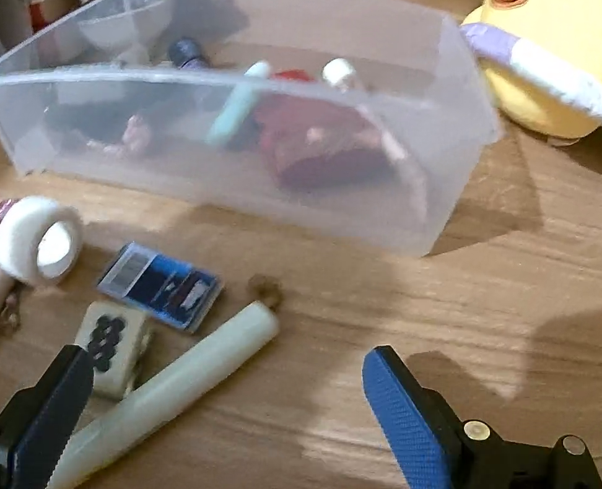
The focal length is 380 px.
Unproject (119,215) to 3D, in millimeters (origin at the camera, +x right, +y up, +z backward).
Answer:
(-92, 15, -181)

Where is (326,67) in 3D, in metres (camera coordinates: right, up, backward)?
(0.023, 0.125, -0.253)

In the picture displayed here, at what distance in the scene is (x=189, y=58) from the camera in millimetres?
239

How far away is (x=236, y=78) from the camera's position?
4.95 inches

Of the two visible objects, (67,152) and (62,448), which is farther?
(67,152)

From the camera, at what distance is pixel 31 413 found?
0.203ft

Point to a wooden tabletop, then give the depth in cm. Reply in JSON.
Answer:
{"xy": [511, 274], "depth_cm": 17.1}

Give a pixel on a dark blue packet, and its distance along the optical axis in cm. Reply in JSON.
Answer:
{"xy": [161, 286], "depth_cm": 14.7}

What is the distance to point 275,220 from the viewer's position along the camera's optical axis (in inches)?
7.19

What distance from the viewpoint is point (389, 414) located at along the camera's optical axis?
96mm

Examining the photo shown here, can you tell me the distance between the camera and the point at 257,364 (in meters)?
0.137

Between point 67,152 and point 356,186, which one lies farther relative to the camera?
point 67,152

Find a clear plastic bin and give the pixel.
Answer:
[448,186]

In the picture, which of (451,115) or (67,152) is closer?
(451,115)

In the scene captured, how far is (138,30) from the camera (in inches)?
10.39

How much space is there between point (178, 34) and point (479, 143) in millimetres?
253

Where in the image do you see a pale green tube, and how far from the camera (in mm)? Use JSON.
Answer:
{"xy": [170, 385], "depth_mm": 115}

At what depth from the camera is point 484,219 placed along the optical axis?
0.634 ft

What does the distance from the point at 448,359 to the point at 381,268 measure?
0.164ft

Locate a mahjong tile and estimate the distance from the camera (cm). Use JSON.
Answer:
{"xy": [111, 345], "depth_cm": 11.9}

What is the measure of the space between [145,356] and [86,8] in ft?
0.806

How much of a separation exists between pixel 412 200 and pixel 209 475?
12.6 centimetres
